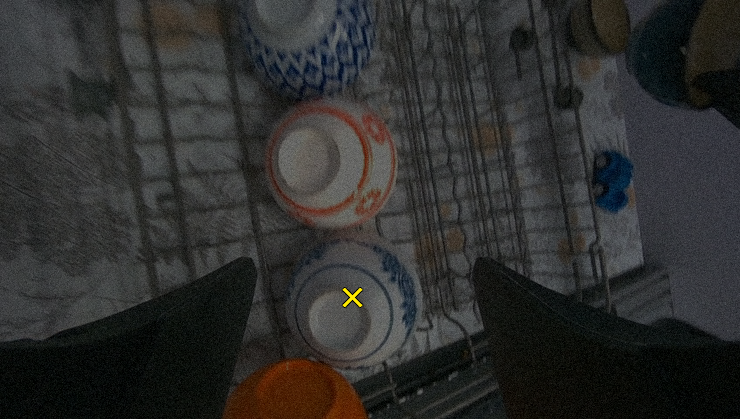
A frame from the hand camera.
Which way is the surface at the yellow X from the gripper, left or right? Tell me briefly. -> From what I can see, left.
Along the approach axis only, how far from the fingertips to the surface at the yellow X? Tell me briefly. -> Roughly 45 mm.
